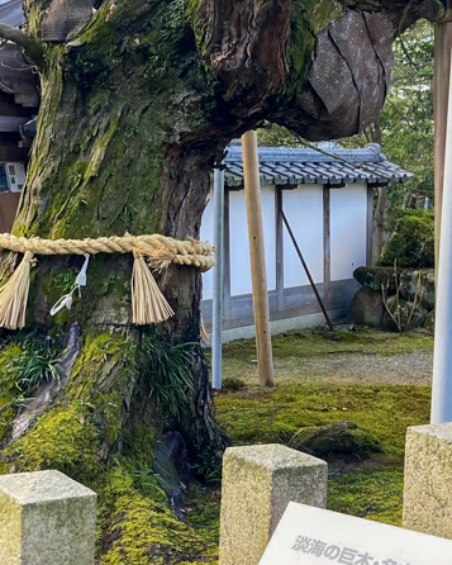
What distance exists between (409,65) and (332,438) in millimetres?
11618

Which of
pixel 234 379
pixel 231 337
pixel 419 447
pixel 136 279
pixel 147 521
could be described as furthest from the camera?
pixel 231 337

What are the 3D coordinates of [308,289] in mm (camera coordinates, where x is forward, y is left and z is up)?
(13772, -1160, -94)

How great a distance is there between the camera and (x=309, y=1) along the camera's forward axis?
15.7ft

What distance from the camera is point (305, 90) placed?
469 centimetres

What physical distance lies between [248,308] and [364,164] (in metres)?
3.61

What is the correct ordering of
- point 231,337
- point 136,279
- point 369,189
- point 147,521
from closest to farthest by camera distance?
point 147,521, point 136,279, point 231,337, point 369,189

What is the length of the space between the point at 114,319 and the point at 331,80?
1561mm

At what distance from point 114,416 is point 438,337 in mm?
1788

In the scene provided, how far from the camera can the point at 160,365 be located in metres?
4.66

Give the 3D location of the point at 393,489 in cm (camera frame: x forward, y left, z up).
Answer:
(470, -80, -98)

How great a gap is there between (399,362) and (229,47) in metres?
6.91

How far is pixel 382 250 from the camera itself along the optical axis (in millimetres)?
14761

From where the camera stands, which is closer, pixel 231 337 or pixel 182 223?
pixel 182 223

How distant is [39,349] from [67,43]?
1467mm

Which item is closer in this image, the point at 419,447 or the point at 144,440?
the point at 419,447

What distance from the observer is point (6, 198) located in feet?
32.8

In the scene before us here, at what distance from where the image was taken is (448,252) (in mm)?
3006

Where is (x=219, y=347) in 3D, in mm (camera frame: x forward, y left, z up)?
(7948, 52, -526)

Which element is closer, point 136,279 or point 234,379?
point 136,279

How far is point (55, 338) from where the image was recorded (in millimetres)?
4598

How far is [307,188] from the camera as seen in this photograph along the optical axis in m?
13.7

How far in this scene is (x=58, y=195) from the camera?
15.4 feet
